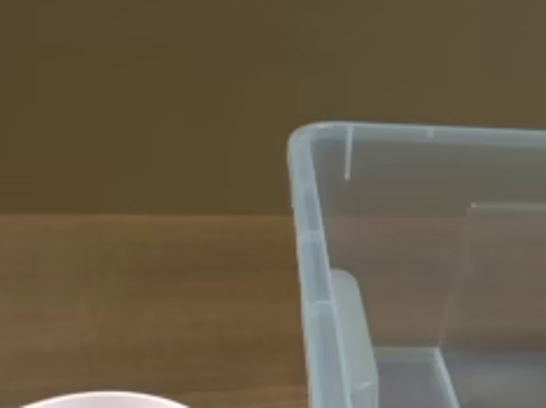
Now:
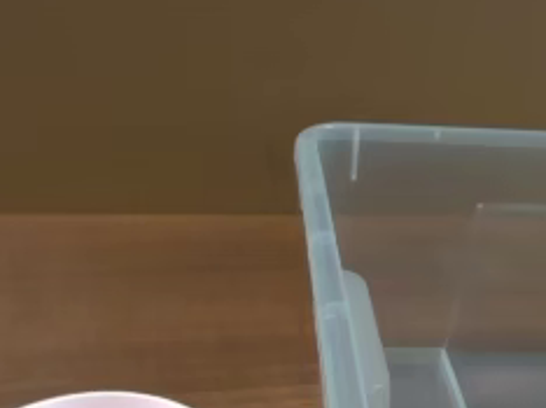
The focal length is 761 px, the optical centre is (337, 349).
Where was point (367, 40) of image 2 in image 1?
[364, 40]
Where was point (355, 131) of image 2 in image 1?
[348, 130]
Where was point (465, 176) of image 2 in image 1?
[460, 176]
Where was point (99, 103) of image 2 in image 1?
[97, 104]
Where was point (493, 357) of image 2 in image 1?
[489, 356]
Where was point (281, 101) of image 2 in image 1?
[278, 101]
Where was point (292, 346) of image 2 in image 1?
[289, 345]
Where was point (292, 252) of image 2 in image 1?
[290, 252]
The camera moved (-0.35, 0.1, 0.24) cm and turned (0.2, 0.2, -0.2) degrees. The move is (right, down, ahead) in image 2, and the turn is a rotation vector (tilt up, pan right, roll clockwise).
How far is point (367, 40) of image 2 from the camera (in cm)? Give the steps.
Same point in image 1: (364, 40)
Lens distortion: small
Without the rotation = (364, 40) rotated by (-0.2, -0.2, 0.2) degrees = (362, 43)
Parallax in x = 362 - 367 = -5 px, too small to triangulate
Depth ≈ 55.3 cm
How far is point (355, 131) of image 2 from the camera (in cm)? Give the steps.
Same point in image 1: (348, 130)
Lens distortion: small
Without the rotation = (348, 130) rotated by (-0.2, -0.2, 0.2) degrees = (346, 133)
Parallax in x = 346 - 355 = -9 px, too small to triangulate
Depth ≈ 37.4 cm
